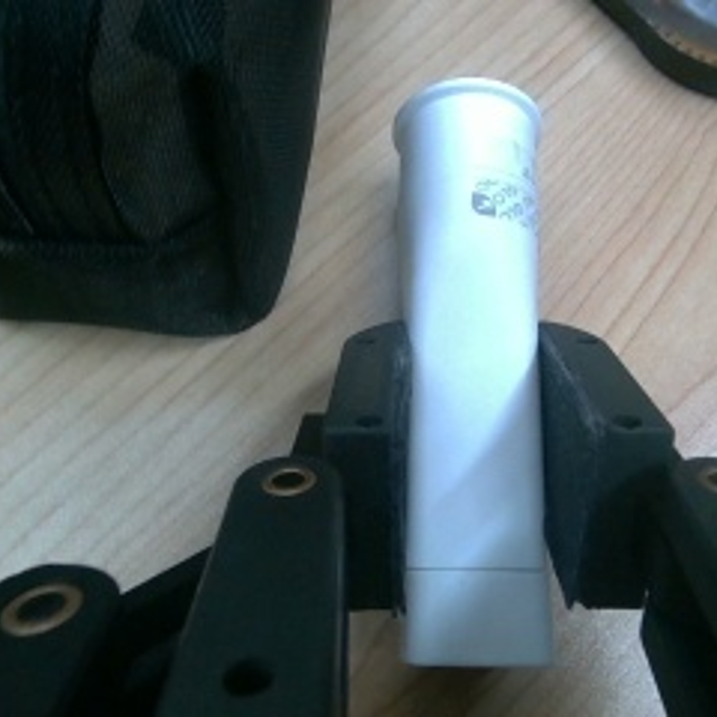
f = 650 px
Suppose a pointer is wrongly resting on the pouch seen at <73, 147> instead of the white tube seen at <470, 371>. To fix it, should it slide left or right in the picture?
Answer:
Right
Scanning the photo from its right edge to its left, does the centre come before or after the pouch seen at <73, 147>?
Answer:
Before
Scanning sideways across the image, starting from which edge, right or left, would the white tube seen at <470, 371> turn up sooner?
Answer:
Right
